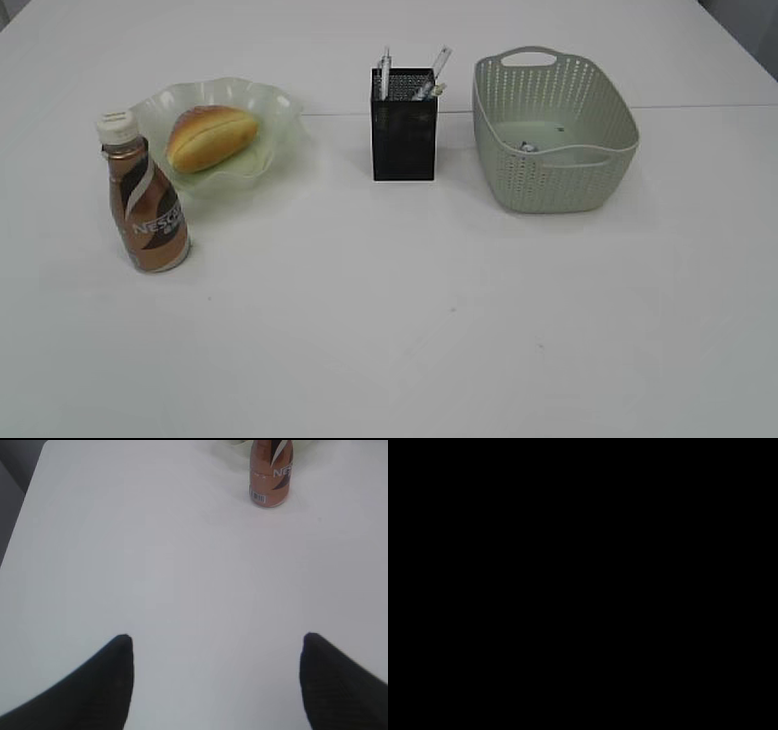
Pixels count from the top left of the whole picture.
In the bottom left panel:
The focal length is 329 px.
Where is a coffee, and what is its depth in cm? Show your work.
Location: (270, 474)
Edges: (250, 463), (291, 465)
Span in the image = sqrt((291 - 250)^2 + (465 - 463)^2) = 41 px
Actual span ≈ 5.5 cm
Distance from the camera = focal length * actual span / span in the image = 329 * 5.5 / 41 = 44.1 cm
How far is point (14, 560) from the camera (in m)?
0.466
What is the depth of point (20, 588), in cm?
43.5
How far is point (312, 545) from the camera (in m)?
0.431
